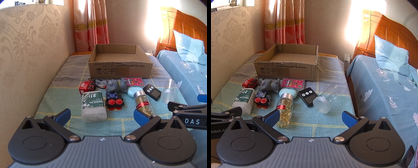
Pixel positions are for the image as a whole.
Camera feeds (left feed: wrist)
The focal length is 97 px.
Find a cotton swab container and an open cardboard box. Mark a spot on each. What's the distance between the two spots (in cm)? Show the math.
Cotton swab container: at (93, 106), depth ≈ 24.5 cm
Open cardboard box: at (120, 69), depth ≈ 35.7 cm
Difference across the image ≈ 14.8 cm
Depth difference = 35.7 - 24.5 = 11.2 cm
Distance = sqrt(difference across the image^2 + depth difference^2) = sqrt(14.8^2 + 11.2^2) = 18.6 cm
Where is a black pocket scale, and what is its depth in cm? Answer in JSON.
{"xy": [152, 92], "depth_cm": 31.8}
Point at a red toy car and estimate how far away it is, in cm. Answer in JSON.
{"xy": [87, 86], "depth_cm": 32.2}
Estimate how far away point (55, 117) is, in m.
0.093
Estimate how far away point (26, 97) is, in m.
0.248
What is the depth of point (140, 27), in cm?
101.9
